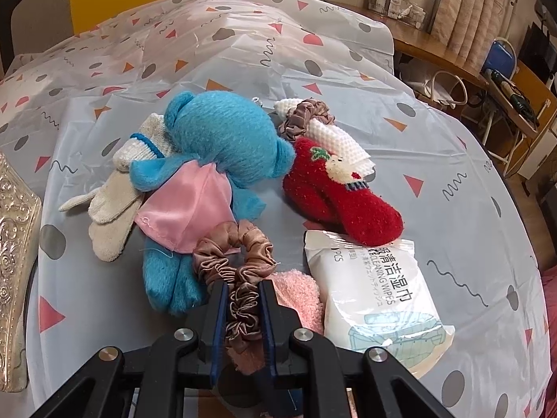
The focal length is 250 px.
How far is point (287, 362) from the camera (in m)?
0.070
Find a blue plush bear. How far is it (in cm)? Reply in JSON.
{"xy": [222, 129], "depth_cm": 14.2}
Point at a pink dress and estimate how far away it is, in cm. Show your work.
Position in the image: (191, 204)
Edge pixels: (156, 242), (226, 176)
Size in the image = sqrt((226 - 156)**2 + (242 - 176)**2) = 96 px
Actual size ~ 5.8 cm
Distance = focal length * actual size / size in the image = 250 * 5.8 / 96 = 15.1 cm
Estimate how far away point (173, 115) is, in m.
0.146
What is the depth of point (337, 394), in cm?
5.0
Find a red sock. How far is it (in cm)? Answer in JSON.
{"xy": [322, 184], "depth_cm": 15.5}
